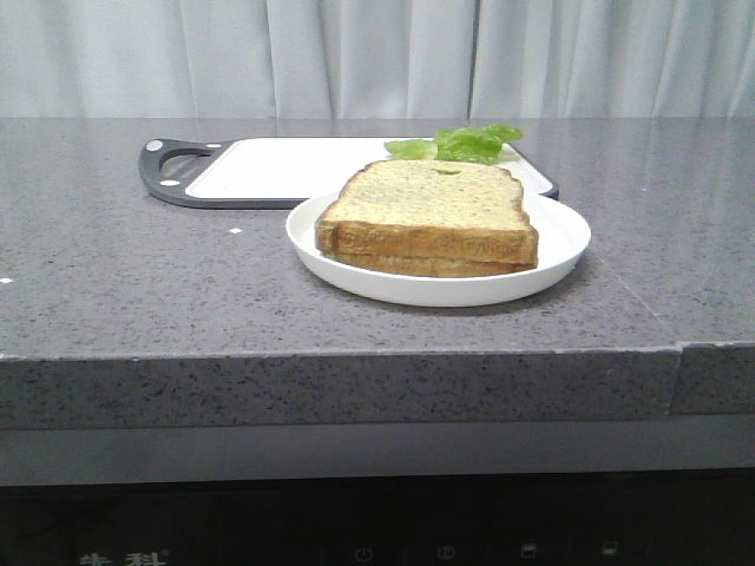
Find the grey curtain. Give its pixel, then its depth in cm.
(60, 59), 81.6 cm
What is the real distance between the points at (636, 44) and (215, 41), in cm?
60.8
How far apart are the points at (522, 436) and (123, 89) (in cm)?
77.6
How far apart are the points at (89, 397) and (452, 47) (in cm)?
69.9
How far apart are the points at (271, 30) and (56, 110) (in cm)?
33.4
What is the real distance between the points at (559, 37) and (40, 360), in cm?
81.6
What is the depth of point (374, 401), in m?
0.272
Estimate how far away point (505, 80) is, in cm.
83.6
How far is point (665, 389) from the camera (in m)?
0.273
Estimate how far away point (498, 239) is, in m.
0.291
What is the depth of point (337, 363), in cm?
26.3
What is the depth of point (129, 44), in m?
0.824
